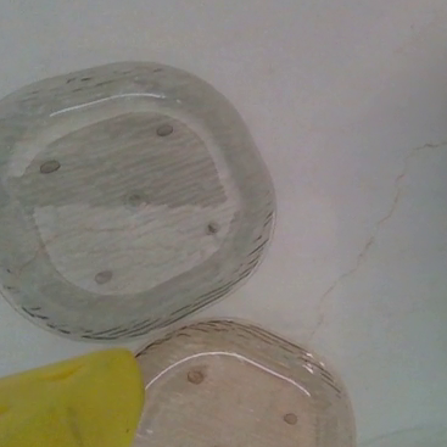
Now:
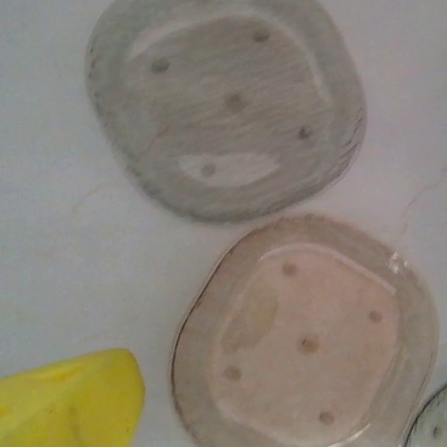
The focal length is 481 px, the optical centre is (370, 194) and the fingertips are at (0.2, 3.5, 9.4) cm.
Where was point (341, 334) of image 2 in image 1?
[253, 441]
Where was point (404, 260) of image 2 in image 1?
[319, 357]
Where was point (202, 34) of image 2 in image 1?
[99, 132]
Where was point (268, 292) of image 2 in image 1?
[172, 405]
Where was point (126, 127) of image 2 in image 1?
[5, 237]
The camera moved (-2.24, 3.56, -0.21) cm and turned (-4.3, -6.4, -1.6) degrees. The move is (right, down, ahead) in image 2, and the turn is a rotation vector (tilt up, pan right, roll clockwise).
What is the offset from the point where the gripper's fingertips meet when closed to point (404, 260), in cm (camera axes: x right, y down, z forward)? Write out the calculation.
Match in image 1: (319, 357)
Lens distortion: small
Without the rotation = (319, 357) rotated by (4.3, 6.4, 1.6) degrees = (370, 316)
Shift in y = 316 - 260 = 56 px
Pixels from centre = 316 - 194 = 122 px
Depth = (focal length * move down - pixels from centre * move ahead) / shift = (481 * 3.56 - 122 * (-0.21)) / 56 = (1712.36 - (-25.62)) / 56 = 1737.98 / 56 = 31.0 cm
Right of the camera = (x - centre x) * depth / focal length = (404 - 370) * 31.0 / 481 = 2.2 cm
Down from the camera = (y - centre y) * depth / focal length = (260 - 194) * 31.0 / 481 = 4.3 cm
Offset = (right, down, depth) - fingertips = (2.2, 4.3, 31.0) - (0.2, 3.5, 9.4) = (2.0, 0.8, 21.6) cm
Between the fingers? no
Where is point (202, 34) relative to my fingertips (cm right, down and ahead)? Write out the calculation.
Match in image 1: (99, 132)
Lens distortion: small
Without the rotation = (99, 132) rotated by (4.3, 6.4, 1.6) degrees = (165, 93)
Shift in y = 93 - 34 = 59 px
Pixels from centre = 93 - 194 = -101 px
Depth = (focal length * move down - pixels from centre * move ahead) / shift = (481 * 3.56 - (-101) * (-0.21)) / 59 = (1712.36 - 21.21) / 59 = 1691.15 / 59 = 28.7 cm
Right of the camera = (x - centre x) * depth / focal length = (202 - 370) * 28.7 / 481 = -10.0 cm
Down from the camera = (y - centre y) * depth / focal length = (34 - 194) * 28.7 / 481 = -9.5 cm
Offset = (right, down, depth) - fingertips = (-10.0, -9.5, 28.7) - (0.2, 3.5, 9.4) = (-10.2, -13.0, 19.3) cm
Between the fingers? no
